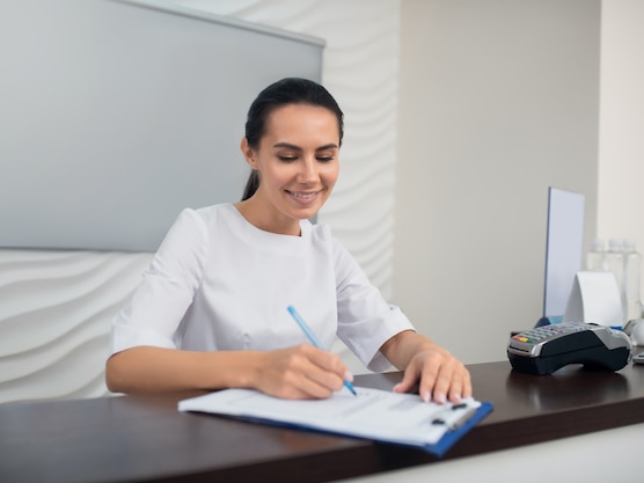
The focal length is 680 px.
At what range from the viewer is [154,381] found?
1125mm

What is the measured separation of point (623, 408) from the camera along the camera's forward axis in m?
1.11

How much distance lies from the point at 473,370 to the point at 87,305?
1811 mm

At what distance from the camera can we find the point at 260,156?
4.92 ft

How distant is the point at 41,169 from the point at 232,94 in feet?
3.01

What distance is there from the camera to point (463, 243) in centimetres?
338

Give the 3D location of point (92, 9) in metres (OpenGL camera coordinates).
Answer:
(-0.91, 0.92, -2.69)

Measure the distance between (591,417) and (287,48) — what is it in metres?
2.56

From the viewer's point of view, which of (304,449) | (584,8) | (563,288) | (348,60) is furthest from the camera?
(348,60)

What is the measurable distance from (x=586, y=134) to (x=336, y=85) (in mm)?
1233

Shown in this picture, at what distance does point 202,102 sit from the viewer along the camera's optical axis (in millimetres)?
2986

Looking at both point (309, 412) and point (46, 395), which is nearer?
point (309, 412)

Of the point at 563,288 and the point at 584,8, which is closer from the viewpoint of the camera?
the point at 563,288

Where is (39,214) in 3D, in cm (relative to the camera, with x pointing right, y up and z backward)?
(-107, 10, -257)

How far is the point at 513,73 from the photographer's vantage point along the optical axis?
124 inches

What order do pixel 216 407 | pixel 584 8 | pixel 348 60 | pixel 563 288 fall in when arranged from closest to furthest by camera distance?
pixel 216 407 < pixel 563 288 < pixel 584 8 < pixel 348 60

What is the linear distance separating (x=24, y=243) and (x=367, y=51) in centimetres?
197

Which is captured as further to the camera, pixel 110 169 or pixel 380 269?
pixel 380 269

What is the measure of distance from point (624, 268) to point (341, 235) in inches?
53.9

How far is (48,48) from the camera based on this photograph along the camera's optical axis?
2602mm

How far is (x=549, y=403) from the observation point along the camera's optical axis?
42.3 inches

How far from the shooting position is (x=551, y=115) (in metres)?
2.99

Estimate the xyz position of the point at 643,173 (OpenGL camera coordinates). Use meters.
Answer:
(1.43, 0.30, -3.07)
